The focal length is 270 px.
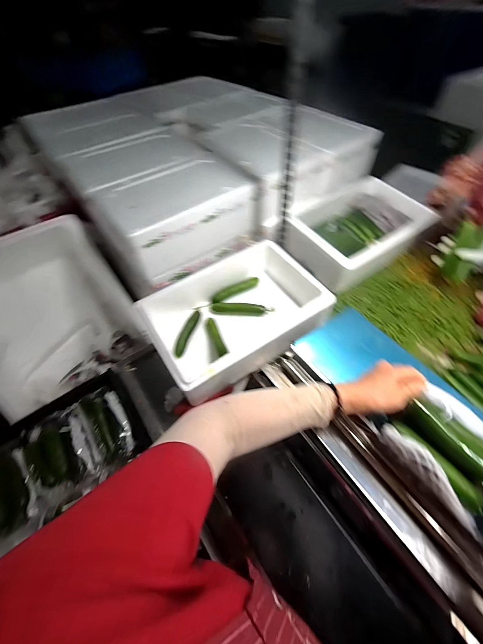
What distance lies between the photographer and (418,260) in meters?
0.916

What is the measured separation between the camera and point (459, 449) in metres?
0.362

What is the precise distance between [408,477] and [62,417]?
752 mm

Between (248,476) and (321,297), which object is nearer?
(248,476)

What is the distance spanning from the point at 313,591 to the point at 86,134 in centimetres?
162.7

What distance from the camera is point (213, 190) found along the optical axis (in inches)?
37.07

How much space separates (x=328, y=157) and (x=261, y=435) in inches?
38.19

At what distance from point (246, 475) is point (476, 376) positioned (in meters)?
0.601

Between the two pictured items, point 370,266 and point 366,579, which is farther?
point 370,266

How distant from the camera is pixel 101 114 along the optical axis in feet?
3.991

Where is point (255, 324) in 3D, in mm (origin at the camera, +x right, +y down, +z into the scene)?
(40, 8, 747)

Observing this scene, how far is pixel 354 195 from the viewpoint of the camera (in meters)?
1.014

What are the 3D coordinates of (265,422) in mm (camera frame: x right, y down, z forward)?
(32, 133, 357)

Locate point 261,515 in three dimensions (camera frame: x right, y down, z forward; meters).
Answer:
(0.031, 0.304, 0.426)

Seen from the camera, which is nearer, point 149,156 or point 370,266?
point 370,266

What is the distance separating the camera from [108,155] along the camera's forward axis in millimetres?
858

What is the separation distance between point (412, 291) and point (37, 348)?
51.91 inches

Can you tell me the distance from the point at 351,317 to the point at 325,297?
130 millimetres

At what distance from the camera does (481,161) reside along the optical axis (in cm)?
84.1

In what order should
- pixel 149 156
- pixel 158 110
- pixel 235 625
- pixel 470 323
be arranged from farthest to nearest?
1. pixel 158 110
2. pixel 149 156
3. pixel 470 323
4. pixel 235 625

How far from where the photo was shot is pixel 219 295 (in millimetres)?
792

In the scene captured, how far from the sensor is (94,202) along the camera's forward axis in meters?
0.774

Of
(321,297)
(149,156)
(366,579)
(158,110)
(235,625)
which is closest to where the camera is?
(235,625)
